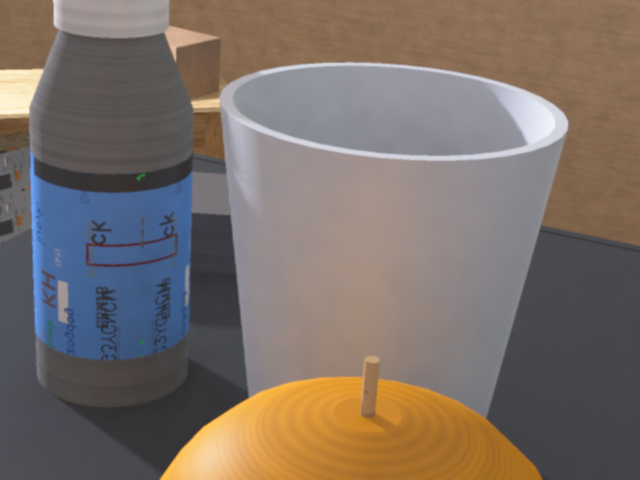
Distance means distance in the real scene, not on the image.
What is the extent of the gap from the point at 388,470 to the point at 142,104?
153 mm

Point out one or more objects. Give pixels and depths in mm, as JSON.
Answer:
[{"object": "cup", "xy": [384, 221], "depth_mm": 253}]

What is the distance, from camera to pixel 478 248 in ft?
0.859

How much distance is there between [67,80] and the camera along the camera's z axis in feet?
1.013

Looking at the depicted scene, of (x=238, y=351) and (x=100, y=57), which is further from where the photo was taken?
(x=238, y=351)

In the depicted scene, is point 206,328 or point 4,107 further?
point 4,107

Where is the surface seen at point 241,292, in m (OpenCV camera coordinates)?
(-0.019, 0.013, 0.291)

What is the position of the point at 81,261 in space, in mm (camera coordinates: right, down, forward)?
(-64, 6, 321)

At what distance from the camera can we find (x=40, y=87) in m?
0.317

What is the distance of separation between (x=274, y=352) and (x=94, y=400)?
7.8 centimetres

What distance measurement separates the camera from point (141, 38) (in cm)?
31.0

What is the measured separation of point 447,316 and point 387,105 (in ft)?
0.251

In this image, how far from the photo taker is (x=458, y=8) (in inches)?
156.79

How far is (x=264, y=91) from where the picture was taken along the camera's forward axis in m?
0.304

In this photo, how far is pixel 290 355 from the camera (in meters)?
0.278

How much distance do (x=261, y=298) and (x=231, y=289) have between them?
0.452 feet

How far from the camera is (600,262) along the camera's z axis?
1.508 feet

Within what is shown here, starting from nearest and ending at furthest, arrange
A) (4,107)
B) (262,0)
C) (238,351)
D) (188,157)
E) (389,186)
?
(389,186) < (188,157) < (238,351) < (4,107) < (262,0)
